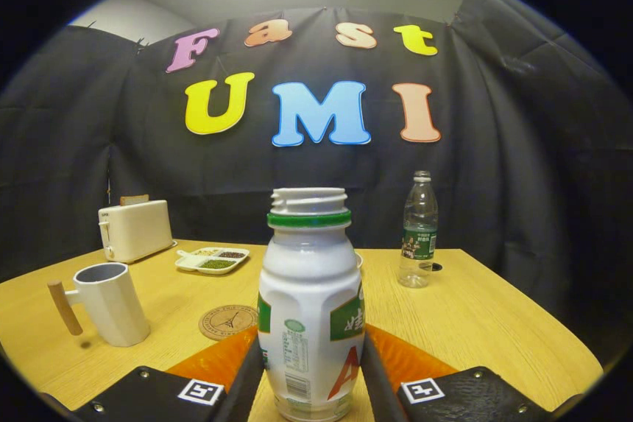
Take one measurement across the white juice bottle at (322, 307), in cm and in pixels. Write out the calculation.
Physical size ≈ 5.0 cm
Opposite edges: (258, 307), (363, 307)
Size in the image = 363 − 258 = 105 px
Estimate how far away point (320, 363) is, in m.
0.10
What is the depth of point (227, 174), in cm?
87.3
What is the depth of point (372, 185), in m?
0.81
